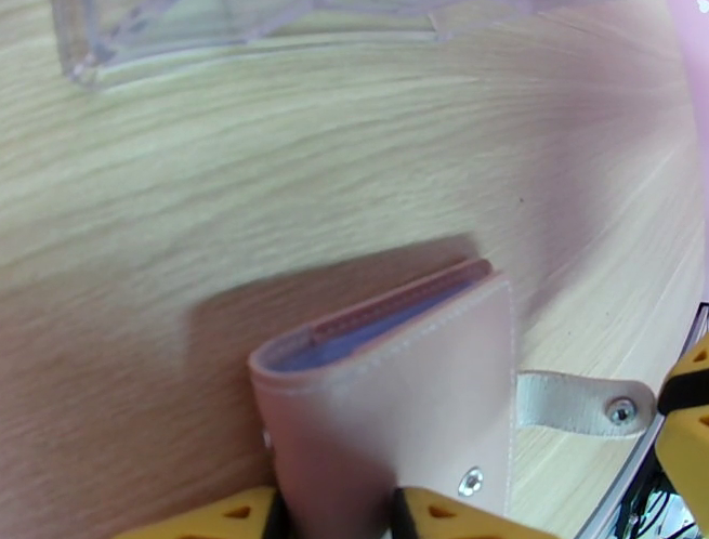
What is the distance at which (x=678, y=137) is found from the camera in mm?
318

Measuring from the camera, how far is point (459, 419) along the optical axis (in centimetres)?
10.0

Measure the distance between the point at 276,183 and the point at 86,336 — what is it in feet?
0.150

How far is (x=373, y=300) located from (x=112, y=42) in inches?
3.01

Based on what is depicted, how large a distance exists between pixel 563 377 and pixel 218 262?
0.107 meters

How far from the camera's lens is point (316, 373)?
0.240 feet

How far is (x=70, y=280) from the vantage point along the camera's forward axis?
2.52 inches

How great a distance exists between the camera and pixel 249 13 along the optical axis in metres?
0.079

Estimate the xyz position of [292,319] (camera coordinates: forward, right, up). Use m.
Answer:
(0.091, -0.012, -0.010)

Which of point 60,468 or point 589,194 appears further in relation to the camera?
point 589,194

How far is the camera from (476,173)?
12.4 centimetres

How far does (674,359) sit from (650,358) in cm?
12.9

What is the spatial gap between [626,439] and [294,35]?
1.039ft

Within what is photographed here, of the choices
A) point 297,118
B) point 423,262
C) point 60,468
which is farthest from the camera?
point 423,262

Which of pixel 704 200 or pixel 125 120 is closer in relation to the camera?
pixel 125 120

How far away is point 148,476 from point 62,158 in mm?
60

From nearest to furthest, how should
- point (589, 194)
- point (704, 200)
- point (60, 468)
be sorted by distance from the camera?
point (60, 468) < point (589, 194) < point (704, 200)

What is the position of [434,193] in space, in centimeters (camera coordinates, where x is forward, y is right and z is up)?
(11.3, 2.0, 1.9)

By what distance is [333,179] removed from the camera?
3.73 inches

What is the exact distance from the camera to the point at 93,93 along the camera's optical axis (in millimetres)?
63

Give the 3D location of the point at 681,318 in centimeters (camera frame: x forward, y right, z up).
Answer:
(34.9, 31.9, -4.5)

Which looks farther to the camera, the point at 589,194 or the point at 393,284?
the point at 589,194

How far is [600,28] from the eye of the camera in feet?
0.633
